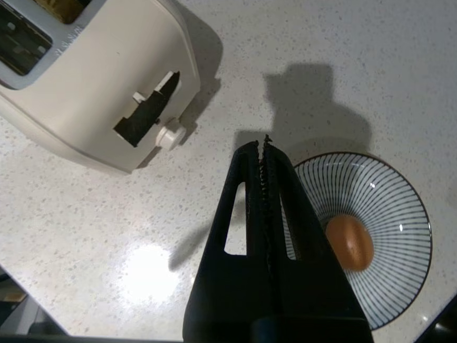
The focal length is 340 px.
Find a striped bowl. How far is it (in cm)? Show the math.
Position in the image: (355, 186)
Endpoints: (342, 152), (413, 300)
Span in pixels = sqrt((413 - 342)**2 + (300 - 152)**2) = 164 px
Real span ~ 16.0 cm
Distance = focal length * real span / span in pixels = 340 * 16.0 / 164 = 33.2 cm
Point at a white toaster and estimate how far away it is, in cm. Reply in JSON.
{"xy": [85, 75], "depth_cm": 19.2}
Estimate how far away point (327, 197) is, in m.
0.340
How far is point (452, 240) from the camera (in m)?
0.362
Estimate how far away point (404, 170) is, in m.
0.366
